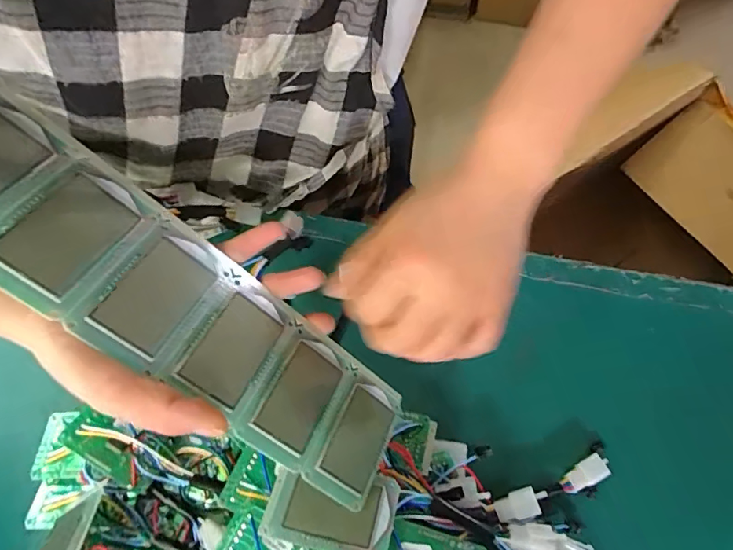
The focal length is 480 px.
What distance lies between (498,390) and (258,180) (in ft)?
0.85

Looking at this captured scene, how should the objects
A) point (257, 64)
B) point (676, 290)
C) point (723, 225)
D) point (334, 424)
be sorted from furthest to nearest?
point (723, 225) → point (676, 290) → point (334, 424) → point (257, 64)

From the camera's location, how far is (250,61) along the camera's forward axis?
10.39 inches

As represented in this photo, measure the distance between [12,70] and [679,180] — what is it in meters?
1.16

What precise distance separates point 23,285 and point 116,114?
10.2 centimetres

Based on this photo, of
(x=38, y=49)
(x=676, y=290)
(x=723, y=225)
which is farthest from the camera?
(x=723, y=225)

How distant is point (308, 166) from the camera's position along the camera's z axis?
38.1 centimetres

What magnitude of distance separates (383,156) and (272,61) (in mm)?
269

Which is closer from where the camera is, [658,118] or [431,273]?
[431,273]

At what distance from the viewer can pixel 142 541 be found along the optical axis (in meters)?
0.35

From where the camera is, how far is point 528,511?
0.33 meters

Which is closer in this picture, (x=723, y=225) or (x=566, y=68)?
(x=566, y=68)

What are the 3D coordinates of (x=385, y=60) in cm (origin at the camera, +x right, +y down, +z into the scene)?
(1.3, -14.0, 31.1)

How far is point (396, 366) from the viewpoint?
15.39 inches

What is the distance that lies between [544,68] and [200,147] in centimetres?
22.4

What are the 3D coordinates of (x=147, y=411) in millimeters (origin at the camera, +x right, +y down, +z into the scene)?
(-104, 65, 236)

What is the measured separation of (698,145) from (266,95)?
104.2cm

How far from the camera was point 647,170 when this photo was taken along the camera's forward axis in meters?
1.06

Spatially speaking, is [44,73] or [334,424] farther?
[334,424]

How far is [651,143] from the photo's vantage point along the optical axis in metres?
1.06

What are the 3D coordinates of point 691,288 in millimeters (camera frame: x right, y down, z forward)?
(282, 12, 395)

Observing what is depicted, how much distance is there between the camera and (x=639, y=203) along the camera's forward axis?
3.292 feet

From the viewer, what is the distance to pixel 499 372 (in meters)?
0.40
